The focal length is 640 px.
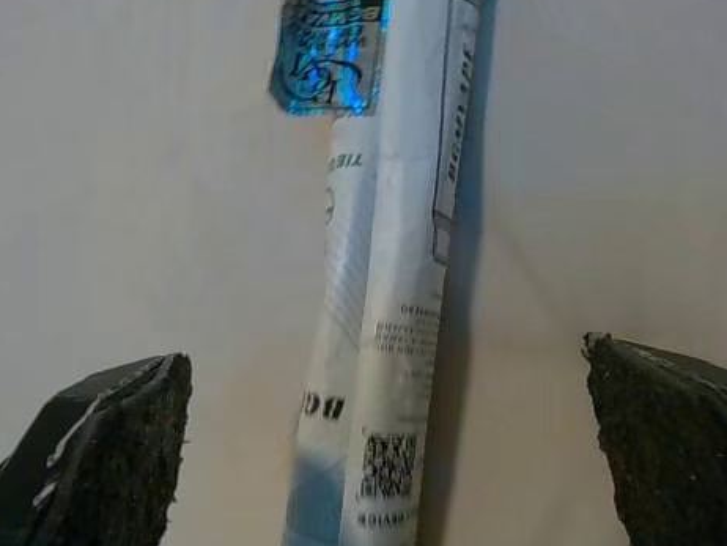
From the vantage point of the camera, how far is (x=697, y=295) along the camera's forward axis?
0.323ft

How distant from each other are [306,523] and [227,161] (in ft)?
0.345

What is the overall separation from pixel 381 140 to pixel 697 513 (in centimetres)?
7.2

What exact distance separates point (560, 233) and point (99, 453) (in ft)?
0.263

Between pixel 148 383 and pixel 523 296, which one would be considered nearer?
pixel 148 383

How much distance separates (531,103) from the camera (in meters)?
0.119

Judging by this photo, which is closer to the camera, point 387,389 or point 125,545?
point 125,545

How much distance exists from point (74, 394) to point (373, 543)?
5.4 centimetres

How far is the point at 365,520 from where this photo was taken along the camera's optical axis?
0.338ft

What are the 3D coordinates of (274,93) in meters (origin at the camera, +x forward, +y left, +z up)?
(0.130, 0.018, 0.035)

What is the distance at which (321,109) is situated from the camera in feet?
0.396

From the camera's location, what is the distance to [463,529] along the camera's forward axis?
0.112 metres

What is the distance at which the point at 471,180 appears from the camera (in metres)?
0.125

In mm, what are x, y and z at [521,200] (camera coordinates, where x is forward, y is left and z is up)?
(117, -28, 13)

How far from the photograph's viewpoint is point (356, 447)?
0.343 ft

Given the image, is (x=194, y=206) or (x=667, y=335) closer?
(x=667, y=335)

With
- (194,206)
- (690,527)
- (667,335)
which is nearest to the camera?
(690,527)

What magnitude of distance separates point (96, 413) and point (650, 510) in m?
0.071

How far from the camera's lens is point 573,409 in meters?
0.105

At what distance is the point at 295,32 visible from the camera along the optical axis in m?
0.126

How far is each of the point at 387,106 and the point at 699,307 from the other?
0.059 m

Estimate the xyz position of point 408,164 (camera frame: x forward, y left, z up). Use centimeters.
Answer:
(11.1, -0.7, 1.8)

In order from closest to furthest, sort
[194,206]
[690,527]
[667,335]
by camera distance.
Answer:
[690,527], [667,335], [194,206]
